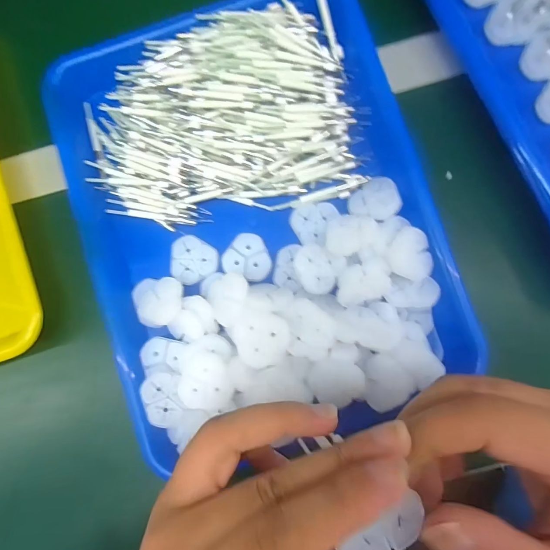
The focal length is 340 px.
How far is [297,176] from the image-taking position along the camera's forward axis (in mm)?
267

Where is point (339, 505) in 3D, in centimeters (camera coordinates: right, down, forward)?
(2.1, 7.6, 10.9)

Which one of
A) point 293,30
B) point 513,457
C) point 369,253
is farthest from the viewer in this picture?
point 293,30

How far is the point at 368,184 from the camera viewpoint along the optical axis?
10.71 inches

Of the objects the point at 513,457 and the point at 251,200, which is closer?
the point at 513,457

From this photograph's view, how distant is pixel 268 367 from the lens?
225 mm

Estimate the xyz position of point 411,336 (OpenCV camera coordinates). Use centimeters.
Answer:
(9.6, 4.4, 24.4)

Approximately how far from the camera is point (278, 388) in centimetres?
22.2

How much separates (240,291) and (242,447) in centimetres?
11.3

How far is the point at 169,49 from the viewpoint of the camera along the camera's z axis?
270 mm

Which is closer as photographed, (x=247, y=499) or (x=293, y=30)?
(x=247, y=499)

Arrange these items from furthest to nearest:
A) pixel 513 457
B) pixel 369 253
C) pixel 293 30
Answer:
pixel 293 30, pixel 369 253, pixel 513 457

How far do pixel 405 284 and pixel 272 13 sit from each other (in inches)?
8.92

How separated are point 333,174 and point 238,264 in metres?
0.101

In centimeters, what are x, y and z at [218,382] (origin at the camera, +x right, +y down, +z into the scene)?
(-3.8, 7.2, 22.5)

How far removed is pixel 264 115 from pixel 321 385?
0.200 metres

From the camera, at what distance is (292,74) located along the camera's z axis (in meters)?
0.262

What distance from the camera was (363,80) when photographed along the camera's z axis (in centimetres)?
27.8

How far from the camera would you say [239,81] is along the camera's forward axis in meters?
0.260

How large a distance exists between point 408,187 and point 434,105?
0.095 m

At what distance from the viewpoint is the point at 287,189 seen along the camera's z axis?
271mm

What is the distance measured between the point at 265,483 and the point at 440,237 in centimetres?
19.9
